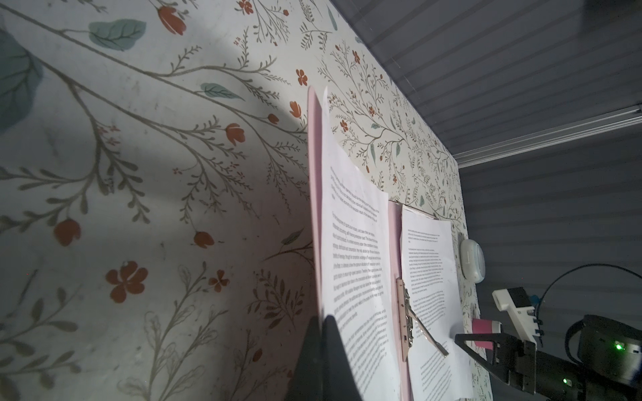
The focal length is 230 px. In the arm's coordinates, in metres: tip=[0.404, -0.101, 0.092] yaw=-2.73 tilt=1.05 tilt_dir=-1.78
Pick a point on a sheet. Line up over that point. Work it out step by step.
Sheet: pixel (440, 376)
Spot straight below the gripper: (232, 313)
Offset right in the picture ≈ 0.350 m
Offset up in the picture ≈ -0.115 m
Picture right, in the arm's axes = (cos(yaw), sin(yaw)) = (cos(-2.73), sin(-2.73)) = (-0.916, -0.400)
Picture up, in the arm's axes = (-sin(yaw), cos(yaw)) = (0.400, -0.916)
Move = offset right * picture right + offset up * picture up = 0.350 * (-0.916, -0.400) + (-0.115) * (0.400, -0.916) = (-0.367, -0.035) m
Target = tip + move = (0.404, -0.101) + (-0.367, -0.035) = (0.037, -0.136) m
Distance to move = sqrt((-0.367)^2 + (-0.035)^2) = 0.369 m
Already lined up (within 0.02 m)? 0.369 >= 0.02, so no
